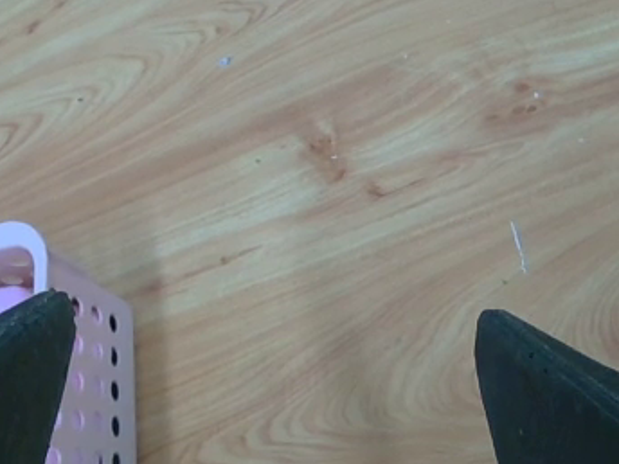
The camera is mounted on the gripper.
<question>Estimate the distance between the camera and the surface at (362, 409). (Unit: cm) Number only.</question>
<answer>29</answer>
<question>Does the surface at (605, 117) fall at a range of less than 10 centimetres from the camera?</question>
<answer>no</answer>
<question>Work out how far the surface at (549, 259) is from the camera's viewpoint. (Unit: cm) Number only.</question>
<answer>29</answer>
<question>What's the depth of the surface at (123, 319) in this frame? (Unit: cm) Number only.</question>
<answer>32</answer>
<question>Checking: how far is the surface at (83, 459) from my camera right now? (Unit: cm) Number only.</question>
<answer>26</answer>
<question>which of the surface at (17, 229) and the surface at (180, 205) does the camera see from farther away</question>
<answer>surface at (180, 205)</answer>
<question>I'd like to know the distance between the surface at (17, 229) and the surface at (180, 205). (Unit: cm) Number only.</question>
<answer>10</answer>
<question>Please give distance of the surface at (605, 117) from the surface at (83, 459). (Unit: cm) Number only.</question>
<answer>25</answer>
